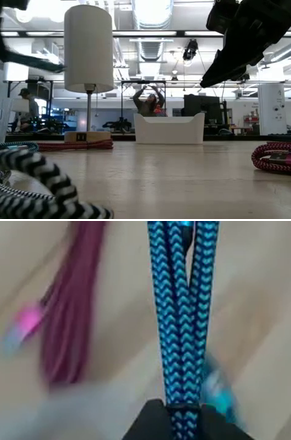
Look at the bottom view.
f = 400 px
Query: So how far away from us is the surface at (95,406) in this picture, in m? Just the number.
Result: 0.240
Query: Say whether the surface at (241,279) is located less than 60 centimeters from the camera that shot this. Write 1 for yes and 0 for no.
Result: 1
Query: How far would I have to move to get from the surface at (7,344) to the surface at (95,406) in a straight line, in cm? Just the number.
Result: 6.3
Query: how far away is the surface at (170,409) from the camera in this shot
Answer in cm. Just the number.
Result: 9.9
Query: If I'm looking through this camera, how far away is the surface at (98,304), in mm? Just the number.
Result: 253
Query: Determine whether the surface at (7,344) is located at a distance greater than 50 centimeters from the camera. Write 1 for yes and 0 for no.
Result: 0
